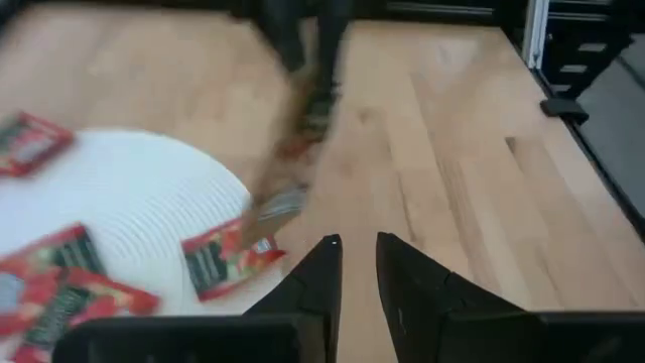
end effector advance needed to reach the red tea sachet at x=91, y=297: 9.6 cm
lateral correction for the red tea sachet at x=91, y=297: left
wrist frame vert delta from the gripper axis to the red tea sachet at x=91, y=297: down 10.2 cm
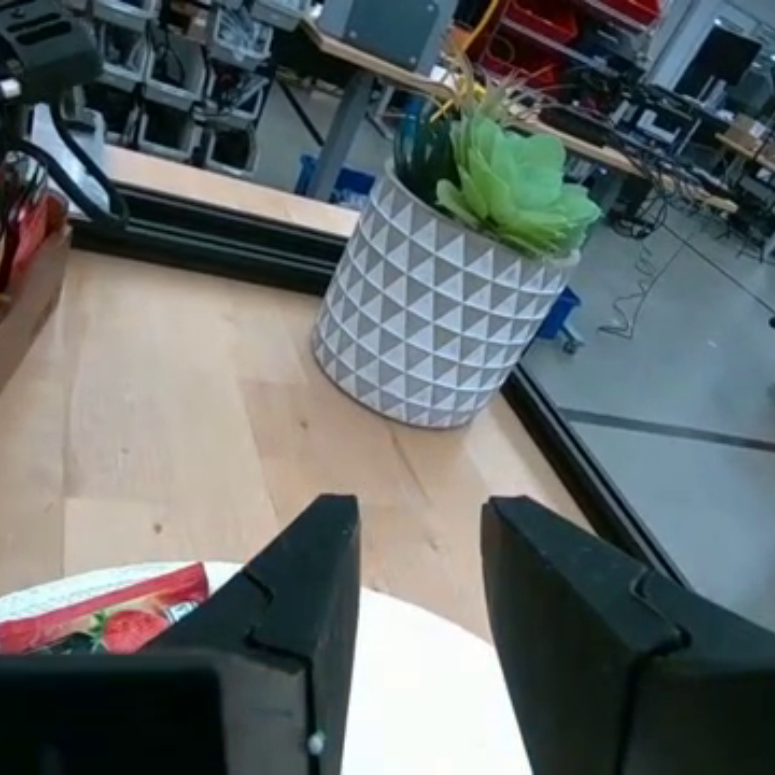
end effector advance needed to reach the white patterned pot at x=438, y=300: 27.5 cm
lateral correction for the white patterned pot: right
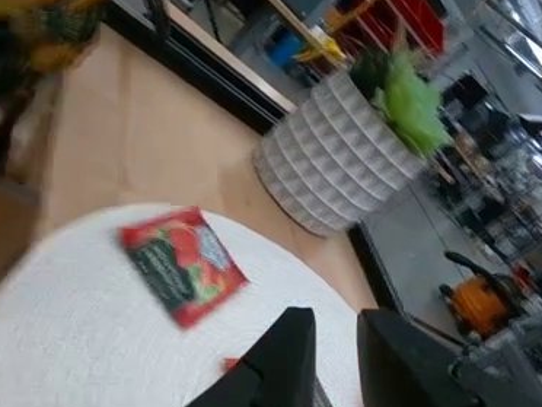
end effector advance needed to reach the red sachet at x=181, y=258: 16.2 cm
lateral correction for the red sachet at x=181, y=258: left
